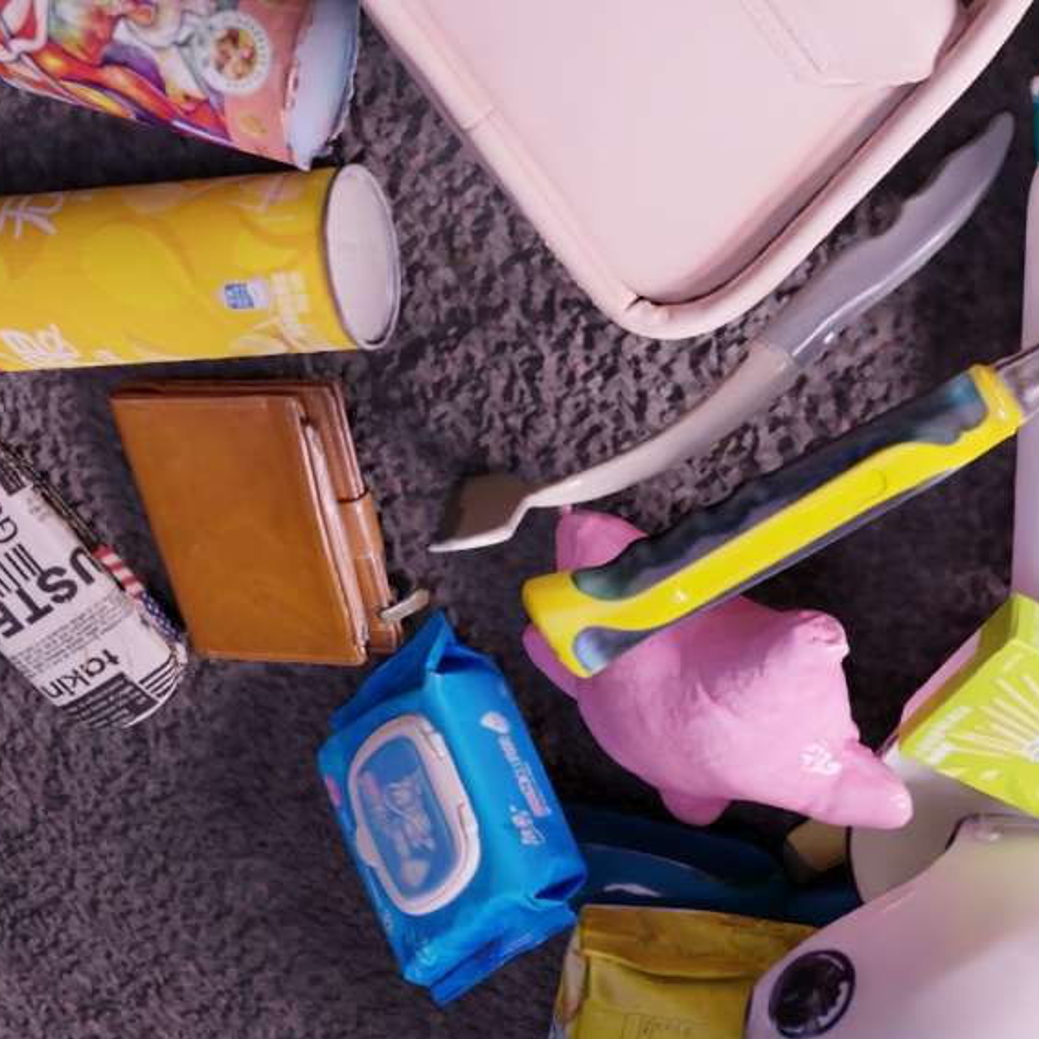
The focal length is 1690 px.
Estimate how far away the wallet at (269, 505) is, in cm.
73.2
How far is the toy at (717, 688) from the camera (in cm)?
69.0
